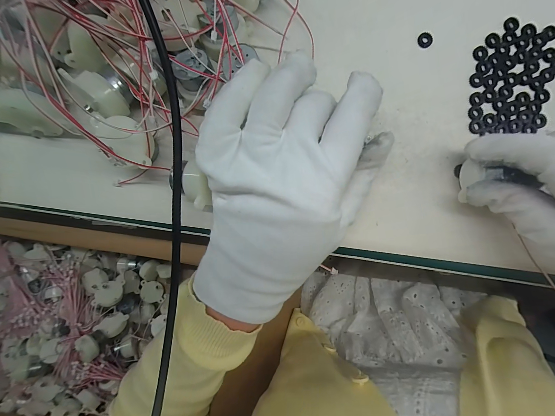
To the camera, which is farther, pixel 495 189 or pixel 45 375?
pixel 45 375

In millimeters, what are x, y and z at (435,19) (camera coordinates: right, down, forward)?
(118, -141, 186)

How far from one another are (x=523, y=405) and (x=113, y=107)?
1.022ft

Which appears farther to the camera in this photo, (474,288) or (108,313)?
(108,313)

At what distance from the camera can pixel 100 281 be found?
1.139ft

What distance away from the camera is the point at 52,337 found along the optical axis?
0.336 meters

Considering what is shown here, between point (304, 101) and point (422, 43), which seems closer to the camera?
point (304, 101)

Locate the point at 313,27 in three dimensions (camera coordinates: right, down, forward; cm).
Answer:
(2.6, -13.2, 18.1)

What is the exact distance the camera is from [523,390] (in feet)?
0.525

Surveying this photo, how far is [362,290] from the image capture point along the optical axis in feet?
1.041

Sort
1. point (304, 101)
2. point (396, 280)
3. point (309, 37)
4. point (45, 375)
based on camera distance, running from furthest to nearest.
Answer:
point (45, 375)
point (396, 280)
point (309, 37)
point (304, 101)

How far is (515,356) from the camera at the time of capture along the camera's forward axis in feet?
0.651

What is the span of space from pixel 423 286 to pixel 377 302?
5.6 centimetres

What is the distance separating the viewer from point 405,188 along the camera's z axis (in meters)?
0.187

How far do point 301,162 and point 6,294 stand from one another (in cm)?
45.7

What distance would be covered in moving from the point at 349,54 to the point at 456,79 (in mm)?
84

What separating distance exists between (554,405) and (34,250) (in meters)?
0.541

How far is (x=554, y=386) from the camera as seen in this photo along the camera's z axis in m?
0.163

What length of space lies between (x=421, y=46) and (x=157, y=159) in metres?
0.213

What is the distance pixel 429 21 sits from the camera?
186 mm

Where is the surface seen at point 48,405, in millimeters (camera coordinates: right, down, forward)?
(-316, 272, 342)

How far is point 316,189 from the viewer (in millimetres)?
129

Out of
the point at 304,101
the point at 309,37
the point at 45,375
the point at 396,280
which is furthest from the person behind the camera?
the point at 45,375
